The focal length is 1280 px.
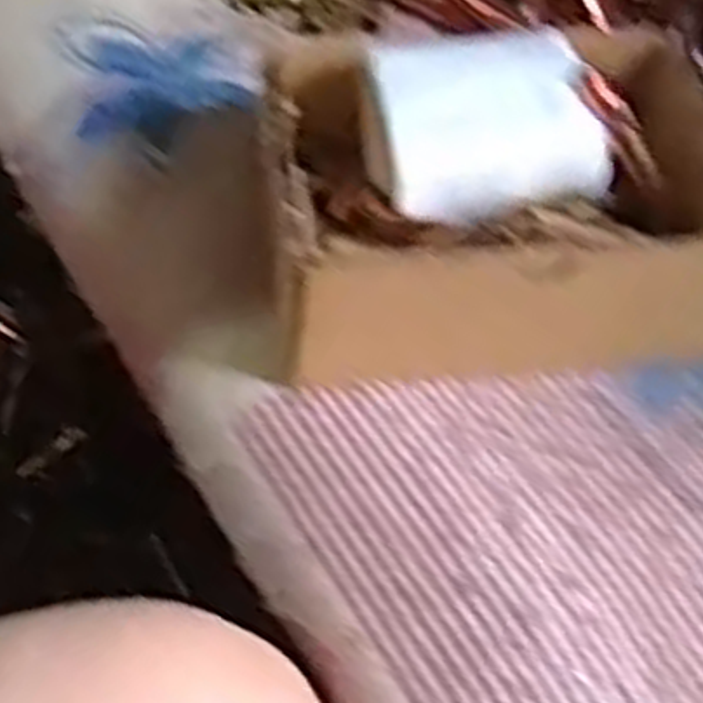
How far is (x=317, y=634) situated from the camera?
469 mm

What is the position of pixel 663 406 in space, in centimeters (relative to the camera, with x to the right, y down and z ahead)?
(12.3, 2.1, 51.7)

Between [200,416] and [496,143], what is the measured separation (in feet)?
0.53

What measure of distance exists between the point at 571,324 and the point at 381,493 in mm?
95

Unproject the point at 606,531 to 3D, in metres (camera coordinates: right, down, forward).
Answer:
(0.093, 0.066, 0.480)

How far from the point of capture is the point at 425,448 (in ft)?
1.60

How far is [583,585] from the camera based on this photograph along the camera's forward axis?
461 millimetres

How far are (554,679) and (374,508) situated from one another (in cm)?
8.6

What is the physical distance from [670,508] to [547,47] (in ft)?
0.61

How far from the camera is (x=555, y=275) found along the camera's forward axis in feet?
1.55

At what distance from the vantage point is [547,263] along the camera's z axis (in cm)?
46.6

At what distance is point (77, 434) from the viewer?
1014 mm

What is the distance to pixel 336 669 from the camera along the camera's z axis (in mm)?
460

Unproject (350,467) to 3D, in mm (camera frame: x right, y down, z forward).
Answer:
(-1, 43, 485)

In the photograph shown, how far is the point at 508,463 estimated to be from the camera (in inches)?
19.50

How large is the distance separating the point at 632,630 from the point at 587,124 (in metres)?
0.19

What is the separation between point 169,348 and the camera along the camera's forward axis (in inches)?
21.47
